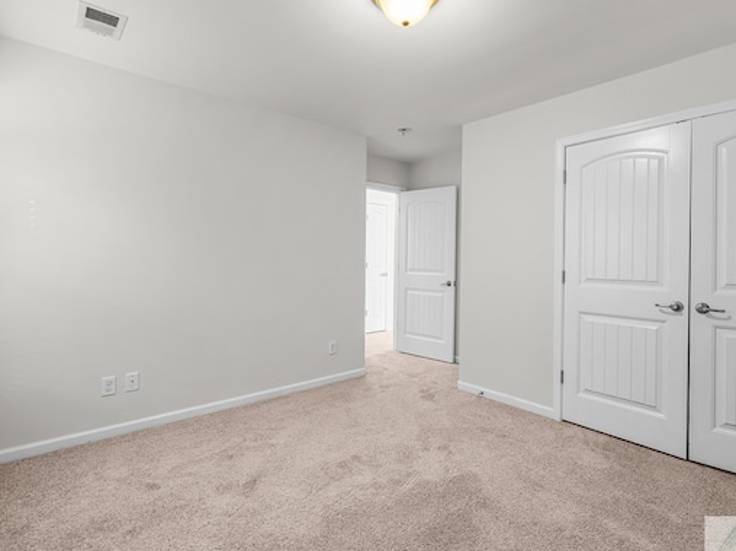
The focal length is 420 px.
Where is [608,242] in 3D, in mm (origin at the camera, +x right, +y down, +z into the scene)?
(1686, -229, 2858)

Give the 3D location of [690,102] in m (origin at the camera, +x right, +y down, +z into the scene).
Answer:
(1.96, -1.05, 2.44)

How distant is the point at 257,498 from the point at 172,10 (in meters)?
2.49

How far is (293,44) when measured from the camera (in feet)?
8.06

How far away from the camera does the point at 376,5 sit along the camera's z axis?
199 cm

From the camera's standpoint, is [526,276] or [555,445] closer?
[555,445]

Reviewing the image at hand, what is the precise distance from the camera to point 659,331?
263cm

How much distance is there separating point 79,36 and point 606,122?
333 cm

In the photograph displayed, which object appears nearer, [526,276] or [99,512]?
[99,512]

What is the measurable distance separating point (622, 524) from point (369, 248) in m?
5.49

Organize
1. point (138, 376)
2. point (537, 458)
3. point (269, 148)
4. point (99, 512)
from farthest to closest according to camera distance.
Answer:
point (269, 148)
point (138, 376)
point (537, 458)
point (99, 512)

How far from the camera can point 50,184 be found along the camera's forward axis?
105 inches

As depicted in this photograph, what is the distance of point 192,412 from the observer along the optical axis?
327 centimetres

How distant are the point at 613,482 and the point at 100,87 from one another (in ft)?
12.8

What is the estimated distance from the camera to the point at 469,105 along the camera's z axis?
3302 mm

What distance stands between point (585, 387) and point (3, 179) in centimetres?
394

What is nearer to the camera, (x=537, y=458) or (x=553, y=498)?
(x=553, y=498)

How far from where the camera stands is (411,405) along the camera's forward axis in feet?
11.4

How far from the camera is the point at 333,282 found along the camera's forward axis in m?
4.10

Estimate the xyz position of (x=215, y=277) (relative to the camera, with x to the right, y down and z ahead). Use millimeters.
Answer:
(-1183, 14, 3365)

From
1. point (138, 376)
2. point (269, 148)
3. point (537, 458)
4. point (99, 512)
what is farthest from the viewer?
point (269, 148)

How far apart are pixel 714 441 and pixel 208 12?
12.0ft

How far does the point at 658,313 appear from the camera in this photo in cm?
262
